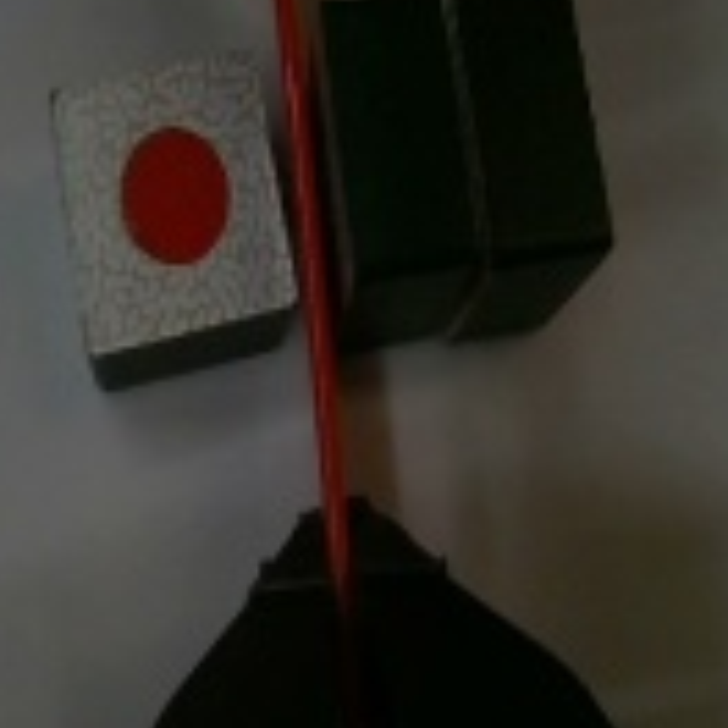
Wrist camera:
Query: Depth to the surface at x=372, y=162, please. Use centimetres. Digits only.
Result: 12.2
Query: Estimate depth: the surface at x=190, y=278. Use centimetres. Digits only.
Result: 12.7
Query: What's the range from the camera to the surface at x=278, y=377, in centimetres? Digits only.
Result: 14.4
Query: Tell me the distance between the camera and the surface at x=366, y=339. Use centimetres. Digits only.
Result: 14.3
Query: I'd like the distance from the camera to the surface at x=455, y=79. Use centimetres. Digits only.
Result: 12.6
